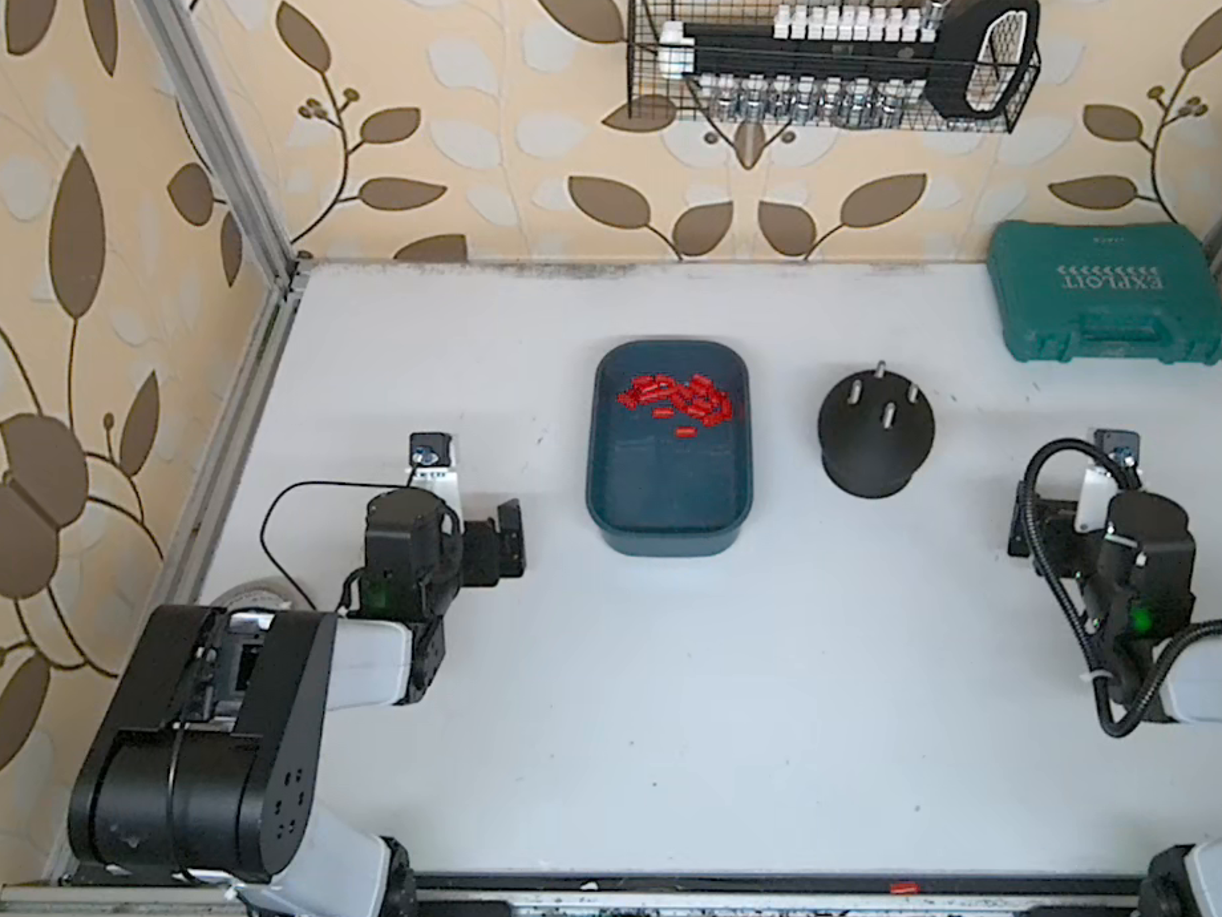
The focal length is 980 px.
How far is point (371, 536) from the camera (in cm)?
73.3
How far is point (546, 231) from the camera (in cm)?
122.6
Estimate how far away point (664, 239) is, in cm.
124.2
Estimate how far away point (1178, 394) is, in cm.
111.2
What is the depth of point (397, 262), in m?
1.253
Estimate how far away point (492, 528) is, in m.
0.865
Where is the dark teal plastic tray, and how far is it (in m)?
(642, 491), 1.137 m
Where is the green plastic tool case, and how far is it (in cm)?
(1136, 290), 113.7 cm
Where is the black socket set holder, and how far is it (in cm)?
(862, 63), 86.0 cm
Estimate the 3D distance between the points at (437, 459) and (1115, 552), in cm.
55.3
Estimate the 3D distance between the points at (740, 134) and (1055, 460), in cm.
54.1
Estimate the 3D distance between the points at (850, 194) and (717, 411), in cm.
32.4
